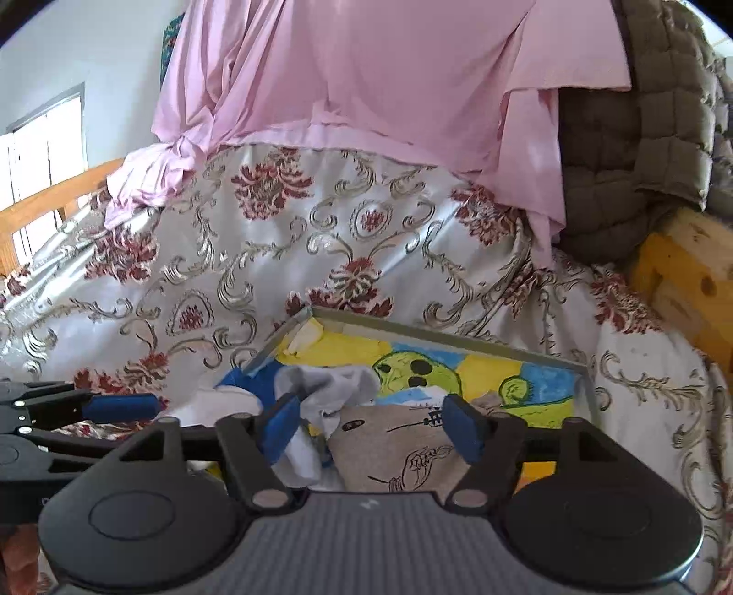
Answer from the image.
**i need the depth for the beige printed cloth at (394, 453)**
~198 millimeters.

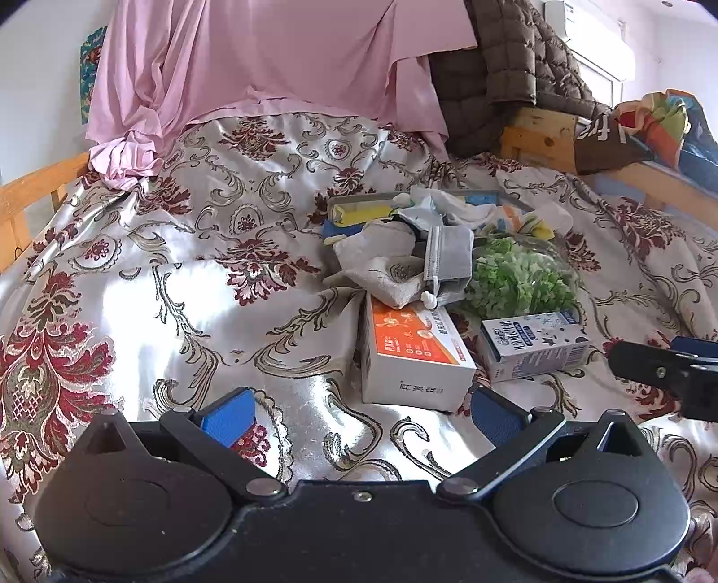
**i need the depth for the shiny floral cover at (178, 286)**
~282 millimeters.

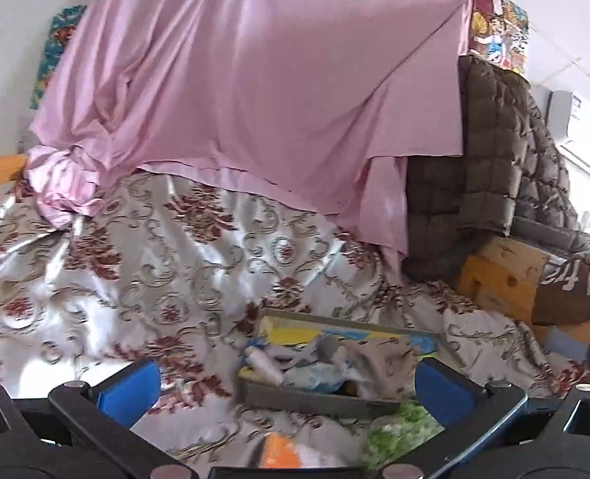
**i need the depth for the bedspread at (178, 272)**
~679 millimeters.

